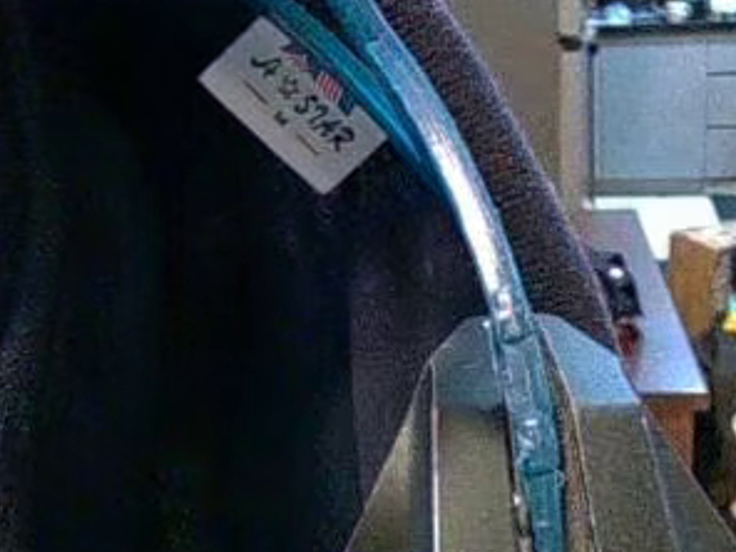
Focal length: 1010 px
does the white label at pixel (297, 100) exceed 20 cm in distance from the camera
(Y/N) N
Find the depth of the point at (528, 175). The camera is 12 cm from the point at (528, 175).
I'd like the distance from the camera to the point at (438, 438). It's about 8 cm away.
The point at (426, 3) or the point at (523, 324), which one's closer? The point at (523, 324) is in front.
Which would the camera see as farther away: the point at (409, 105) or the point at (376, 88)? Probably the point at (376, 88).
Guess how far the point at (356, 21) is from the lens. Maybe 9 cm.
